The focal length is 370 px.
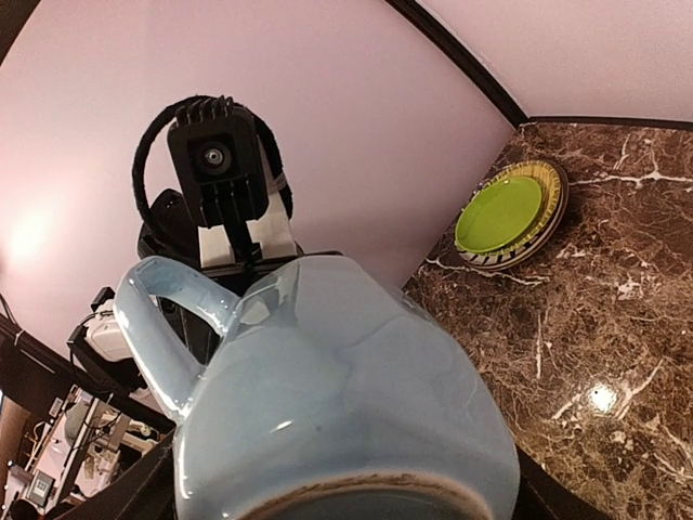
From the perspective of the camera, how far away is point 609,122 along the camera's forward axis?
1.456ft

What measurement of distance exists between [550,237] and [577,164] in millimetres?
138

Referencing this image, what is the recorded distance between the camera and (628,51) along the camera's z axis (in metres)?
0.324

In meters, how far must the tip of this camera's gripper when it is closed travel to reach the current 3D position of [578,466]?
0.316

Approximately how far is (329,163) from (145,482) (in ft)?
2.093

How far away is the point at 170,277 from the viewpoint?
0.339 ft

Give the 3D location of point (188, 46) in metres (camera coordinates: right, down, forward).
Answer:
(-0.259, -0.377, 0.542)

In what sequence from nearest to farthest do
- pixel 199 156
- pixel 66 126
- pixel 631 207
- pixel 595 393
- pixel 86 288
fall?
pixel 199 156
pixel 595 393
pixel 631 207
pixel 66 126
pixel 86 288

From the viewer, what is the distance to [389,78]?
0.636m

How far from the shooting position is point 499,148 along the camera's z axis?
2.367 feet

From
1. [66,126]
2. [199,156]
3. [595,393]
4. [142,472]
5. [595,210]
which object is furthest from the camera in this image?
[66,126]

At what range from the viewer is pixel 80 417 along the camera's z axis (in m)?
0.725

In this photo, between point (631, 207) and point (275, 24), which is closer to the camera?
point (631, 207)

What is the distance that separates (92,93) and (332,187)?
1.597 feet

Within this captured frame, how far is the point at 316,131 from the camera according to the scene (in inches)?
25.12

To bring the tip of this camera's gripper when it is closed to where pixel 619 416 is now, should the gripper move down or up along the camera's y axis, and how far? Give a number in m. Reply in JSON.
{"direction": "down", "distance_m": 0.093}

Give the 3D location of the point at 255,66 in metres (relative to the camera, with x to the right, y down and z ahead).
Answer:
(-0.143, -0.341, 0.582)

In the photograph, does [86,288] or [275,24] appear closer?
[275,24]

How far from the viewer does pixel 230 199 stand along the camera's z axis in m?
0.158

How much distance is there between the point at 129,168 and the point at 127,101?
0.122 metres

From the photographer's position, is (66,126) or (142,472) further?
(66,126)

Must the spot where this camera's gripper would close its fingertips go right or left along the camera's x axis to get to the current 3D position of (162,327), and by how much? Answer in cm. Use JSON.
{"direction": "left", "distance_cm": 4.4}

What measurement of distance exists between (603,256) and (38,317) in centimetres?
98.6

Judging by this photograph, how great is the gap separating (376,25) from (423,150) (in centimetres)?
26.2

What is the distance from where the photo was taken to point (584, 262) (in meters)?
0.386

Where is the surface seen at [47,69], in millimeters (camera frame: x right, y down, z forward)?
(-536, -354, 479)

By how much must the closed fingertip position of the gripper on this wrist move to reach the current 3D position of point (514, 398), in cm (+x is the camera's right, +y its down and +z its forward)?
(20.4, 10.5, 27.8)
